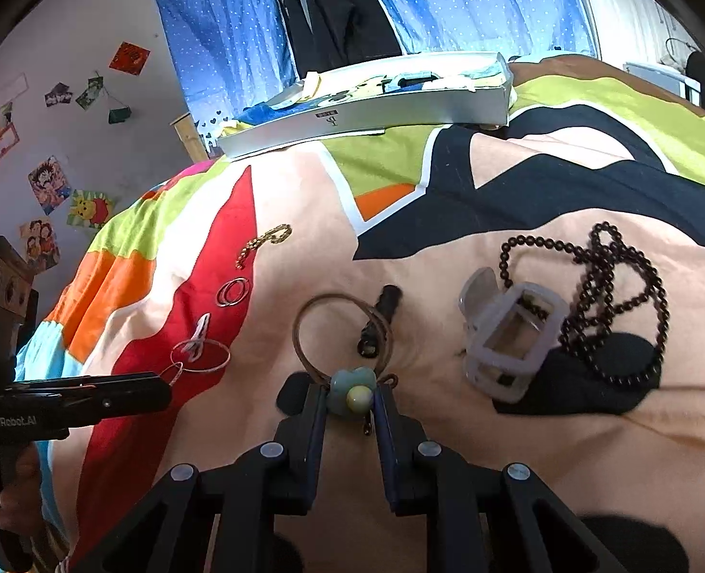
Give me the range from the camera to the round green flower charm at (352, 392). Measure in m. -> It's 0.113 m away.
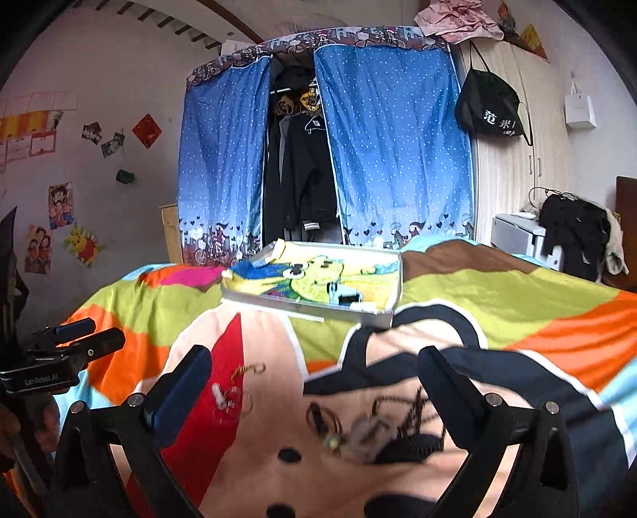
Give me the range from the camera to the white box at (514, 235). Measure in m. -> It's 0.731 m away.
